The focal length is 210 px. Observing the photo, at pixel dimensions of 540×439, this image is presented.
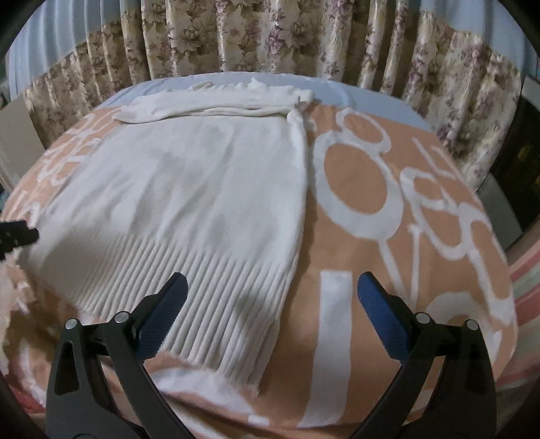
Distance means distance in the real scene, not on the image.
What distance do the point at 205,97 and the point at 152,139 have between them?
16.4 centimetres

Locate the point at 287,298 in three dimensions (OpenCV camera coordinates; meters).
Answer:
(0.012, 0.059, 0.141)

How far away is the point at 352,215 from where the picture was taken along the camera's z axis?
192 millimetres

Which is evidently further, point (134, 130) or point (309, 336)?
point (134, 130)

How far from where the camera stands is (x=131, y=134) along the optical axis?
0.953ft

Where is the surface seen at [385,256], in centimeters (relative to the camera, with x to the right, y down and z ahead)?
(10.2, 3.6, 16.2)

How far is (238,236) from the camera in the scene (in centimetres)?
16.8

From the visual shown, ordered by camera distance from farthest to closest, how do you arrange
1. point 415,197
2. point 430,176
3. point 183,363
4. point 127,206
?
point 430,176
point 415,197
point 127,206
point 183,363

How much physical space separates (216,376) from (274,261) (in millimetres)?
93

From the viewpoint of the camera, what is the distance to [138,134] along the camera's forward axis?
0.29 metres

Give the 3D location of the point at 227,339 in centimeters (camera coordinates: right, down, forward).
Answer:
(-2.8, 8.0, 11.5)

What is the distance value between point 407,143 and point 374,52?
19.37 inches

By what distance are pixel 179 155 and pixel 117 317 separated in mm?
222

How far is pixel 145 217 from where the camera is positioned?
17.5 cm

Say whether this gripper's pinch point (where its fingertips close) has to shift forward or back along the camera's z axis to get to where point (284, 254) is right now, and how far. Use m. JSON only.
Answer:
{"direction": "forward", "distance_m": 0.027}

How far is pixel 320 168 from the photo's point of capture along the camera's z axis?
0.778 ft

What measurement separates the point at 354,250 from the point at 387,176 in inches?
5.21

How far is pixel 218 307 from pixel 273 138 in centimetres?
21.9

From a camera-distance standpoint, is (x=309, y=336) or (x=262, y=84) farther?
(x=262, y=84)

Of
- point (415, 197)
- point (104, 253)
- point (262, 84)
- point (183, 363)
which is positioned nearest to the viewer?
point (183, 363)

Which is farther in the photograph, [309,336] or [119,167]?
[119,167]

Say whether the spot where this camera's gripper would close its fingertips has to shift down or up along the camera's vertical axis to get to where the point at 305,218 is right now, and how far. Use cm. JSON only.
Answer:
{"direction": "up", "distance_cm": 3.4}

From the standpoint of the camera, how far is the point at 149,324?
64 mm

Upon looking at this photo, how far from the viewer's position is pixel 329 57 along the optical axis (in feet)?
1.86

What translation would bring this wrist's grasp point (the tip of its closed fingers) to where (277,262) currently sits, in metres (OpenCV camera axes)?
(0.004, -0.002, 0.024)

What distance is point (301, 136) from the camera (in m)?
0.26

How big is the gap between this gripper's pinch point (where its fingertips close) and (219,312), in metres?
0.05
